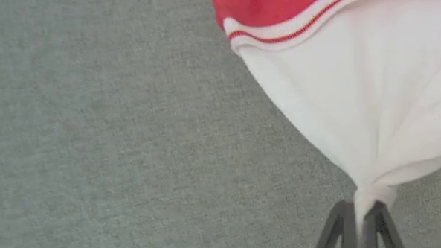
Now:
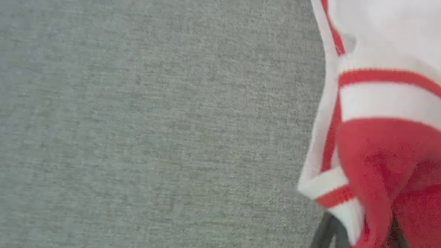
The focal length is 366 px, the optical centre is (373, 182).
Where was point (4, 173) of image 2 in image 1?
out of view
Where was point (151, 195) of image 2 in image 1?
[99, 13]
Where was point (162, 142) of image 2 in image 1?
out of view
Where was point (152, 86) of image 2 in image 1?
out of view
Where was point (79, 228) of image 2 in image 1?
[53, 47]
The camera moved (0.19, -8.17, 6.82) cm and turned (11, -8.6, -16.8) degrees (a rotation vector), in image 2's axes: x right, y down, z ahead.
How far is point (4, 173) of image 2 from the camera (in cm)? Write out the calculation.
In image 1: out of view, so can't triangulate
Estimated depth: about 12.7 cm
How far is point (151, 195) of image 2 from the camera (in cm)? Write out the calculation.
In image 1: (99, 13)
Lens distortion: too large to triangulate
Estimated depth: about 13.4 cm
